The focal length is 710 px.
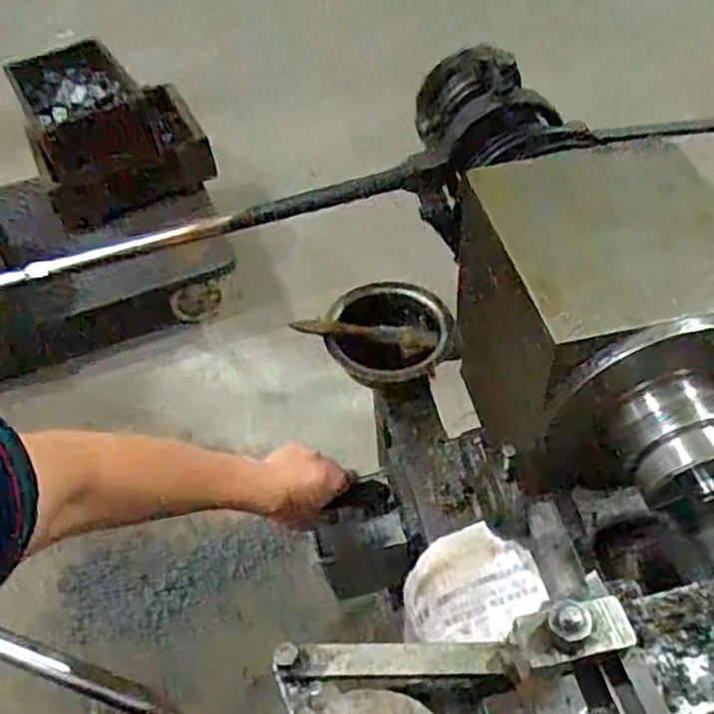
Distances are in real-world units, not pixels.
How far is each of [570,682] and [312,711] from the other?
0.472 ft

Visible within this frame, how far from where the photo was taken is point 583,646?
0.343 meters

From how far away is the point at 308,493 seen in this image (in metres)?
0.638

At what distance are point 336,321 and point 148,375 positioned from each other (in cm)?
118.8

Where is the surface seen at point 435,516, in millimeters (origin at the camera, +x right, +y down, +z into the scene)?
(75, 153, 684)

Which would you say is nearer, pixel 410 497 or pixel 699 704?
pixel 699 704

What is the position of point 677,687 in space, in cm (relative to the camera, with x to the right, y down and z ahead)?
(16.6, 17.1, 36.8)

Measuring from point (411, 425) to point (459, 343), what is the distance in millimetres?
105

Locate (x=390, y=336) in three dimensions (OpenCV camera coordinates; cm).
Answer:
(3.5, -2.1, 74.1)

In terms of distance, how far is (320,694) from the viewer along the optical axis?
1.339ft

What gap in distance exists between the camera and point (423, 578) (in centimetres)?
64.9

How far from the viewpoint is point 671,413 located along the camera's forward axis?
1.367ft

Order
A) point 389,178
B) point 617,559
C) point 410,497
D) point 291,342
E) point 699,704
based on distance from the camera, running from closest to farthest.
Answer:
point 699,704 < point 617,559 < point 389,178 < point 410,497 < point 291,342

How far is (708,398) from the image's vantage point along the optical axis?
16.65 inches

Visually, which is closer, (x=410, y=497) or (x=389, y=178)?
(x=389, y=178)

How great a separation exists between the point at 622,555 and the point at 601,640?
0.606 feet

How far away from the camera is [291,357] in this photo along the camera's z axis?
1.785m

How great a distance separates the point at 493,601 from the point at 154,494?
0.943 ft

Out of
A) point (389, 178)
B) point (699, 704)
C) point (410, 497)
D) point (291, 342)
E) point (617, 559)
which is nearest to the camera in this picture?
point (699, 704)

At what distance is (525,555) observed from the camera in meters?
0.584

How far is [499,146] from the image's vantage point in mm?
594

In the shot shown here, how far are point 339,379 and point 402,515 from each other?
3.532 ft

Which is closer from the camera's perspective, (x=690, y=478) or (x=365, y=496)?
(x=690, y=478)
